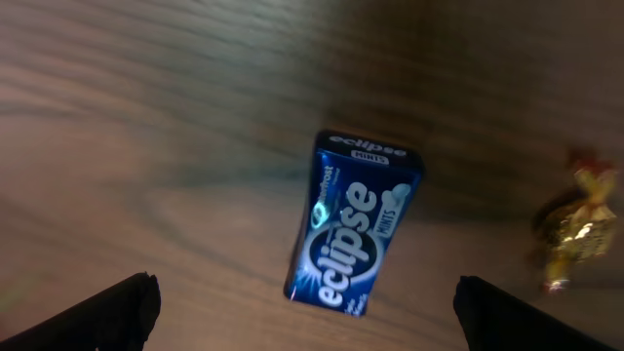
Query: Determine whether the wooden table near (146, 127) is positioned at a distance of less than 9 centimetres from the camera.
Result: no
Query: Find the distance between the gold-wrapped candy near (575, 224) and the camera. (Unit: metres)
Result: 0.126 metres
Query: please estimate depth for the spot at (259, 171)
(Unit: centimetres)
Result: 13.9 centimetres
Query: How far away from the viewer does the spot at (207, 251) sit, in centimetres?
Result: 16.3 centimetres
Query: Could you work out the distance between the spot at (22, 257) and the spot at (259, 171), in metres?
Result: 0.156 metres
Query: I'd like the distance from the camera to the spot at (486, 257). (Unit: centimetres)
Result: 14.4 centimetres
